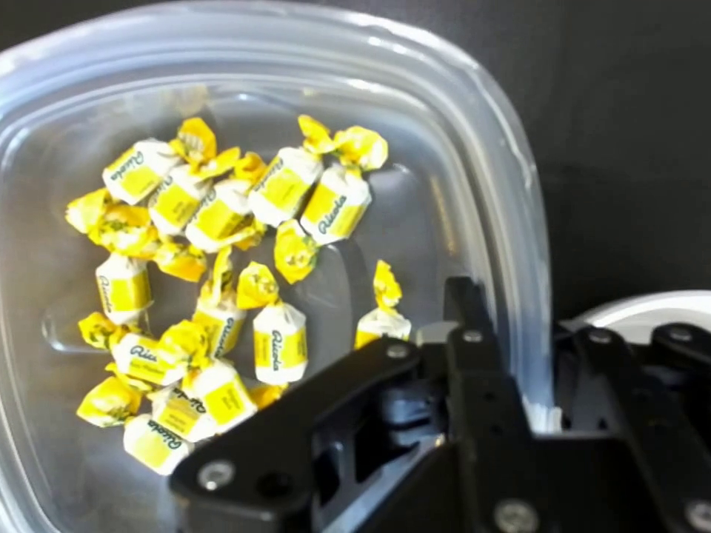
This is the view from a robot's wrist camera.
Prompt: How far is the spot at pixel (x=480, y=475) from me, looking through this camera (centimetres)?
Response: roughly 7.6cm

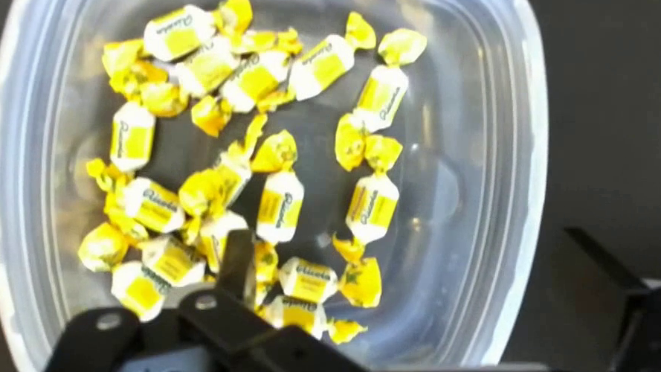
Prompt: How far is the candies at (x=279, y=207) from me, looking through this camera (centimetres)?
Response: roughly 20.6cm

